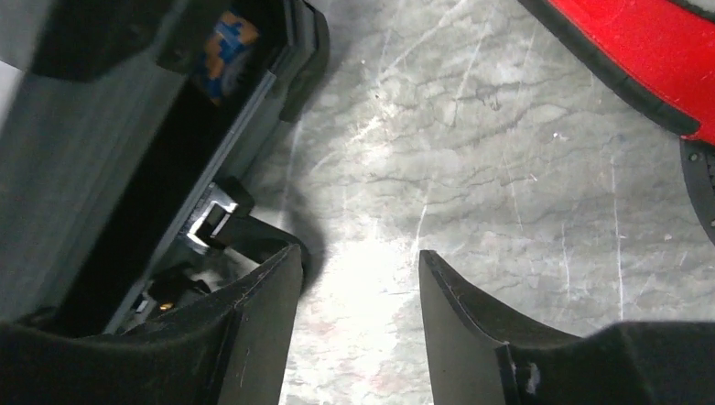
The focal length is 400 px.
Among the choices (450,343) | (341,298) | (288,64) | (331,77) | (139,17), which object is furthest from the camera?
(341,298)

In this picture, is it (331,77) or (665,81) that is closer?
(665,81)

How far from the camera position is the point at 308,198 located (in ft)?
0.71

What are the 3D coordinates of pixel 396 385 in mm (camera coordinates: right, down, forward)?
(22, 103, 222)

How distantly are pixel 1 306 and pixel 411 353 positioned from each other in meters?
0.18

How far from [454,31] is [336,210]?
0.344 ft

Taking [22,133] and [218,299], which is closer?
[218,299]

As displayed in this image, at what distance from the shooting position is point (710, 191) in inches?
6.29

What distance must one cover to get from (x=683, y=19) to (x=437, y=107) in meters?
0.10

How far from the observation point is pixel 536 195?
18.3 cm

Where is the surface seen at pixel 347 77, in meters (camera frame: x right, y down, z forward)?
(-0.005, -0.062, 0.200)

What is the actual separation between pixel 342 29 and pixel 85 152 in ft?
0.41

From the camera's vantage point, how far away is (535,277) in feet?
0.62

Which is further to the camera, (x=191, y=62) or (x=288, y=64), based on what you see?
(x=288, y=64)

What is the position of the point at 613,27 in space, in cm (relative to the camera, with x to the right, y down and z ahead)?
(9.7, -6.6, 14.5)

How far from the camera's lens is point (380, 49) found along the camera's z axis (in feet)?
0.63

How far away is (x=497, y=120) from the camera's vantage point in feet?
0.60

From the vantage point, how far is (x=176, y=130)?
17.2 centimetres

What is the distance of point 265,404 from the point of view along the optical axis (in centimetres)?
10.1

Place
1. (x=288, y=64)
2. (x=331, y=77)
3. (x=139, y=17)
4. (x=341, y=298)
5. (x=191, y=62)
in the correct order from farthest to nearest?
(x=341, y=298), (x=331, y=77), (x=288, y=64), (x=191, y=62), (x=139, y=17)

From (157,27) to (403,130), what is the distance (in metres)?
0.11

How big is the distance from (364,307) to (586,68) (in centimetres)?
15.9

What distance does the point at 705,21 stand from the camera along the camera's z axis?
136 millimetres
